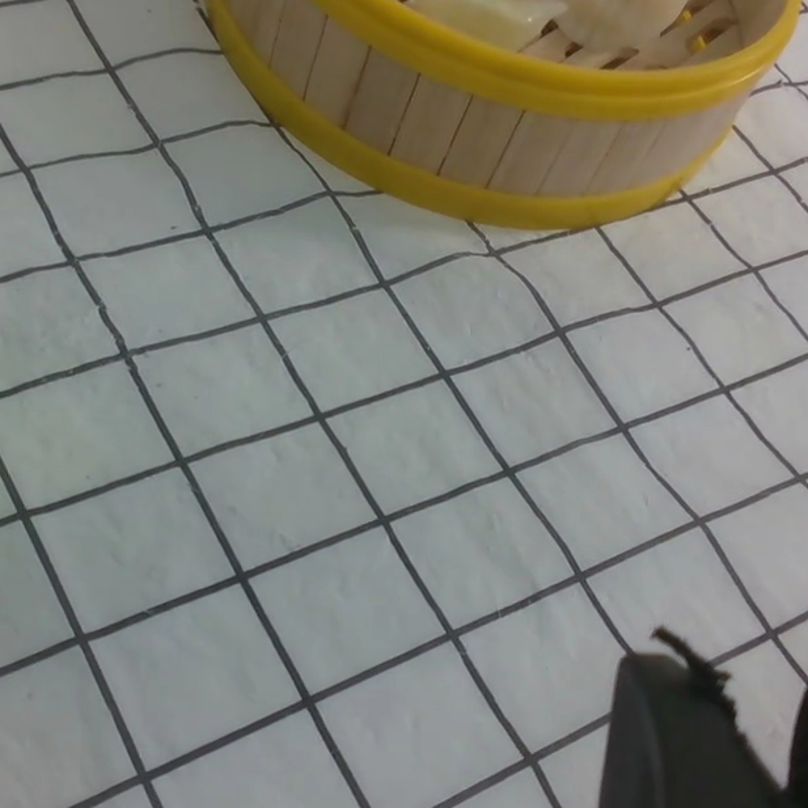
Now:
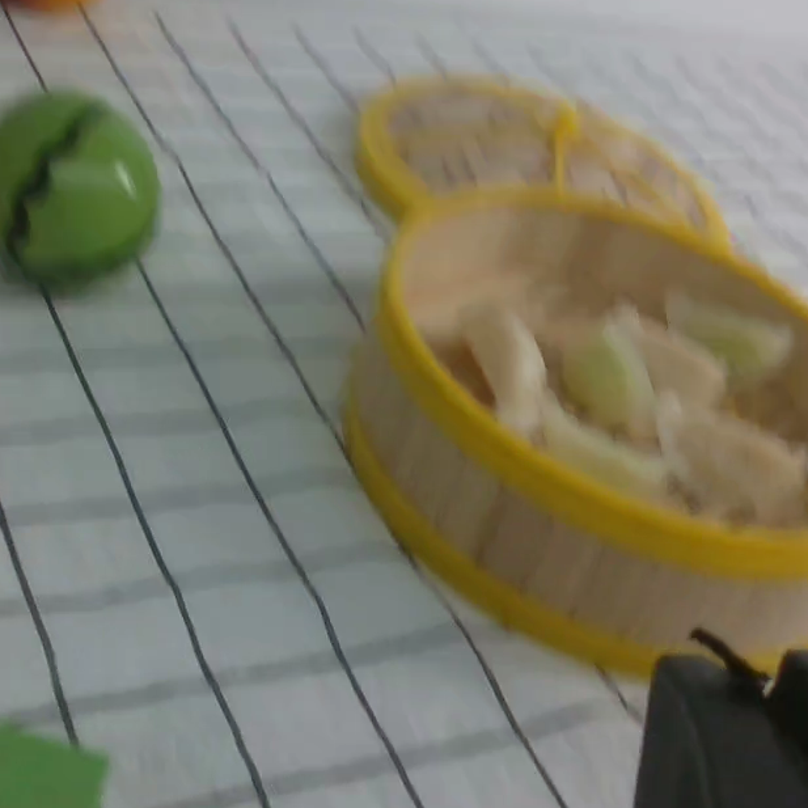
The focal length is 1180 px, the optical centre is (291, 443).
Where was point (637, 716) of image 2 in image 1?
[503, 263]
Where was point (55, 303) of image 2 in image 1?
out of view
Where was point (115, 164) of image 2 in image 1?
out of view
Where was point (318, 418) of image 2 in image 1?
out of view
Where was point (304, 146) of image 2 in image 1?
out of view
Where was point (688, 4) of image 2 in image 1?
out of view
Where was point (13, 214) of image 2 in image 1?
out of view
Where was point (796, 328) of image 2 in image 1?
out of view
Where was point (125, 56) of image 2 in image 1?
out of view
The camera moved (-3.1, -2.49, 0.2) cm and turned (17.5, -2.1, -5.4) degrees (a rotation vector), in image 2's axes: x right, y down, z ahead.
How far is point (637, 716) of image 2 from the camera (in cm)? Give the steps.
In image 1: (503, 263)
Lens distortion: small
Corrected for the turn = (503, 263) rotated by (-17.5, 2.1, 5.4) degrees = (548, 649)
Disparity in x = 548 - 637 = -89 px
Pixels from centre = 548 - 291 = 257 px
Depth = (focal length · move right - pixels from centre · move ahead) / disparity = (1180 · (-3.1) - 257 · 0.2) / (-89) = (-3658 - 51.4) / (-89) = -3709.4 / (-89) = 41.7 cm
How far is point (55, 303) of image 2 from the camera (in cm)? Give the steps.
In image 1: out of view, so can't triangulate
Depth ≈ 51.8 cm
